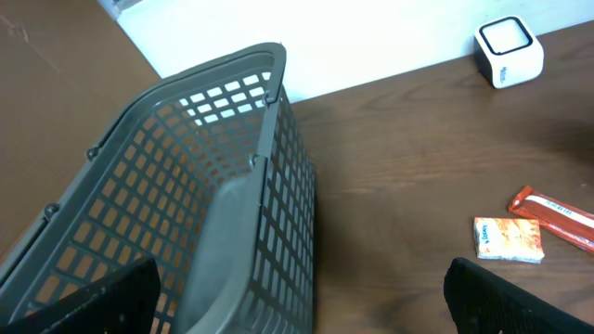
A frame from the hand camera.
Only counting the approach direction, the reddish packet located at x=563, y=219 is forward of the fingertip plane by 10 in.
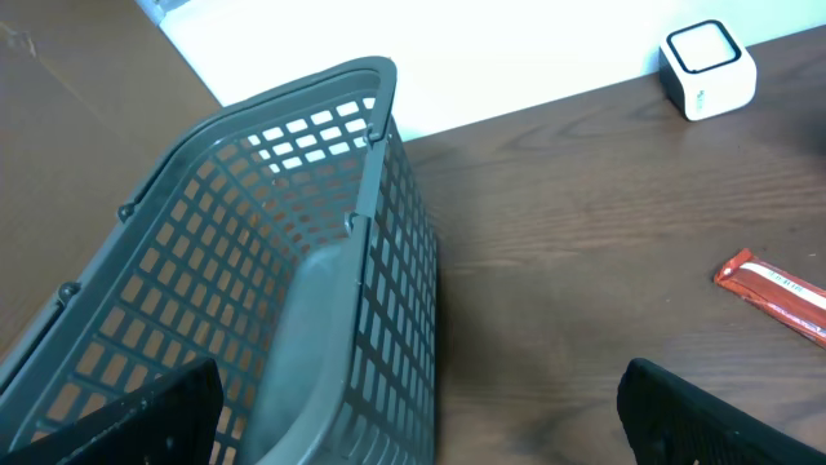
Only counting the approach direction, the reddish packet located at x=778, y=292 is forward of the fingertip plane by 10 in.
